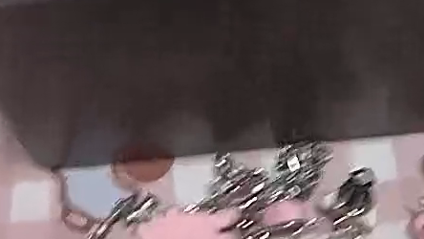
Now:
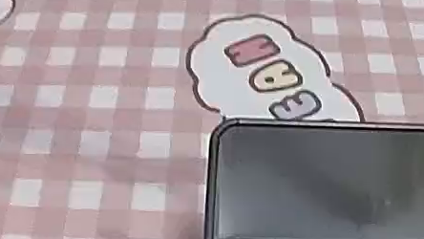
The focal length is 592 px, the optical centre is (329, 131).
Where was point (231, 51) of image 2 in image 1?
out of view
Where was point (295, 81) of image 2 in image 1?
out of view
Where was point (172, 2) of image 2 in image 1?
out of view
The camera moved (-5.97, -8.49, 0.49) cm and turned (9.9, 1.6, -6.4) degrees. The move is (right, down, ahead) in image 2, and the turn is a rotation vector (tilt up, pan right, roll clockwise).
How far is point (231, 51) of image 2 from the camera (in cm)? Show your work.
Same point in image 1: out of view, so can't triangulate
Depth by eye ≈ 26.3 cm
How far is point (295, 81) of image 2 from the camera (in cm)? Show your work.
Same point in image 1: out of view, so can't triangulate
Depth by eye ≈ 25.6 cm
